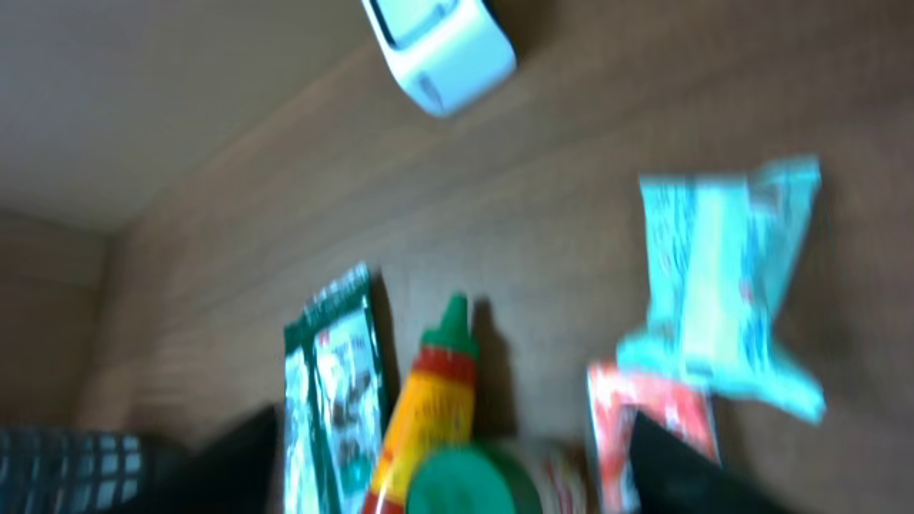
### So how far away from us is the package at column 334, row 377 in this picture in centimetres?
38.1 centimetres

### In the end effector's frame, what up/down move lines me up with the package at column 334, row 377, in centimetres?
Down 17.9 centimetres

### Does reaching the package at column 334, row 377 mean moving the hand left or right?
Left

